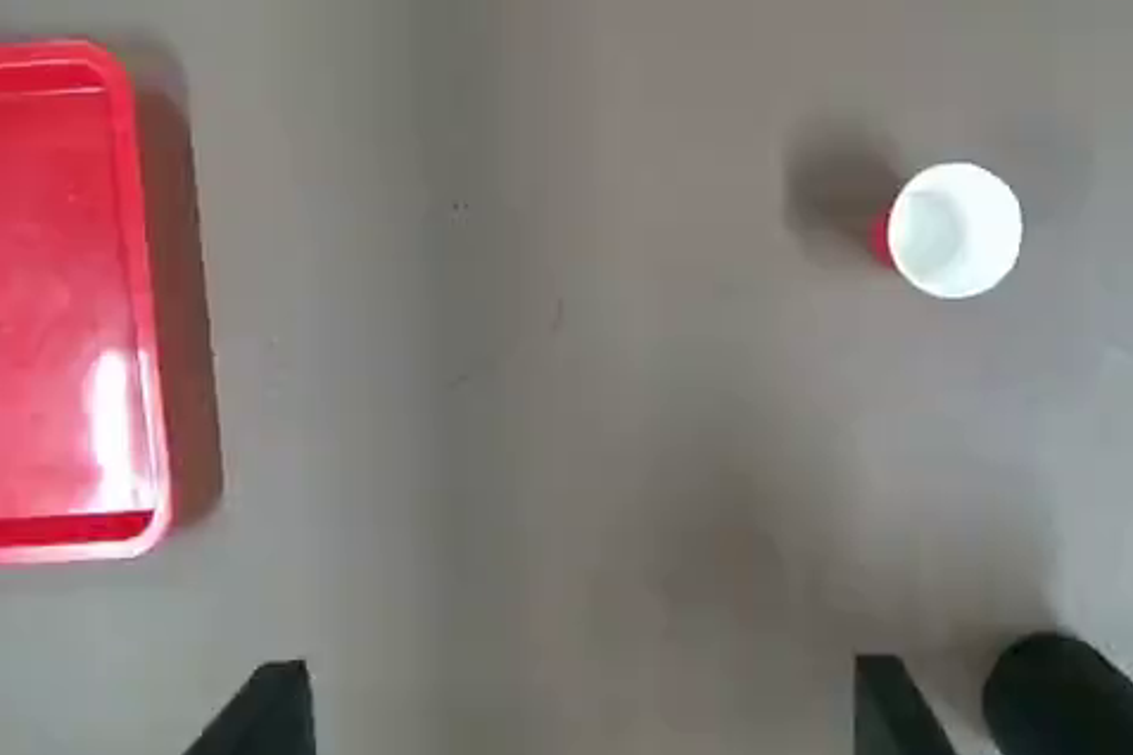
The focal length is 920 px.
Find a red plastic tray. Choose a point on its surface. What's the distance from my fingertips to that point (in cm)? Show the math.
Where the fingertips would meet: at (591, 663), depth ≈ 15.6 cm
Red plastic tray: at (24, 449), depth ≈ 61.7 cm
Forward = object depth - fingertip depth = 61.7 - 15.6 = 46.1 cm
Right of the fingertips ≈ -40.9 cm
Down from the fingertips ≈ 1.9 cm
Total distance = sqrt(forward^2 + right^2 + down^2) = sqrt(46.1^2 + (-40.9)^2 + 1.9^2) = 61.7 cm
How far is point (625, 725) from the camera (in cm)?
62.9
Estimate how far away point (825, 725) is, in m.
0.63
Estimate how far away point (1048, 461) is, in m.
0.61
